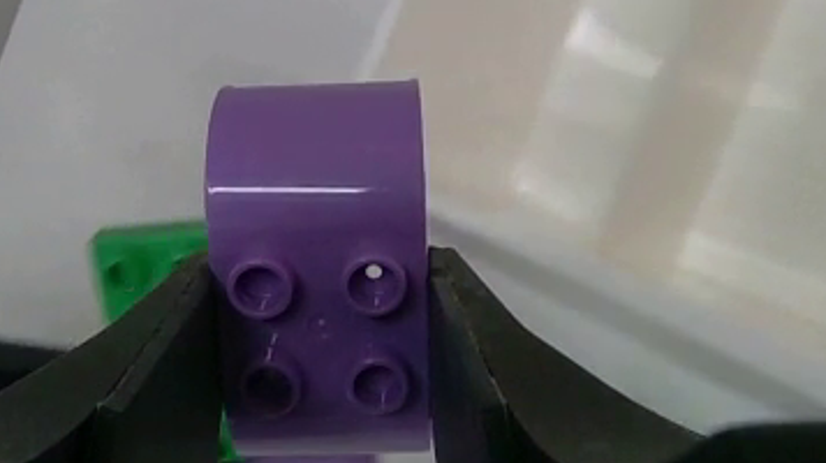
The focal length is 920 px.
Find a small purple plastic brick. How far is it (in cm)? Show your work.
Position in the image: (318, 223)
Edge pixels: (311, 87), (324, 451)
Span in the image = sqrt((324 - 311)**2 + (451 - 87)**2) = 364 px
Physical span ~ 5.5 cm
Distance from the camera = focal length * physical span / span in the image = 920 * 5.5 / 364 = 13.9 cm
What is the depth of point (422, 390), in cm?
13.5
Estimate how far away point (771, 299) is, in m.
0.293
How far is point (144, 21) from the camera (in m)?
0.551
